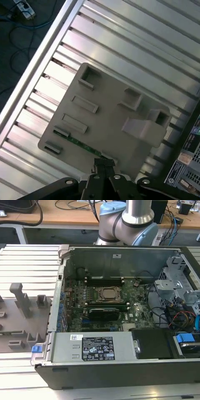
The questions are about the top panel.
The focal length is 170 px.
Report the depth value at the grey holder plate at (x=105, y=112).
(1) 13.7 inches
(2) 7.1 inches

1

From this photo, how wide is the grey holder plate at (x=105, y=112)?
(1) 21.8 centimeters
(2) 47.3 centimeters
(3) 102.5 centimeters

1

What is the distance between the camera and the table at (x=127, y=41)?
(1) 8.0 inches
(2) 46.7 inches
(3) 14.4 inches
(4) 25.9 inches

3

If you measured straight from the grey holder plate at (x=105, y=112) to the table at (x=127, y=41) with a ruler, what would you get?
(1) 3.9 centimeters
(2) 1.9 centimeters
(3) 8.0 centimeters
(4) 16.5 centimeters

4

